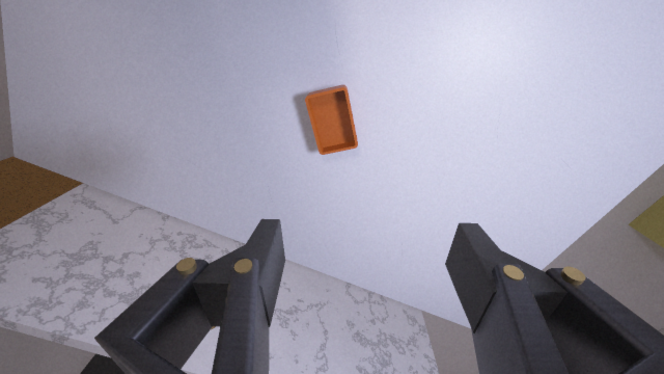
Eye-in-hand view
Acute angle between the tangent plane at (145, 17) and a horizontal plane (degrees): 0°
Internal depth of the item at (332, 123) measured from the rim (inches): 0.7 inches
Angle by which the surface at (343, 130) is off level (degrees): 0°
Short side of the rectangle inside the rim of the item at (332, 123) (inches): 1.7 inches
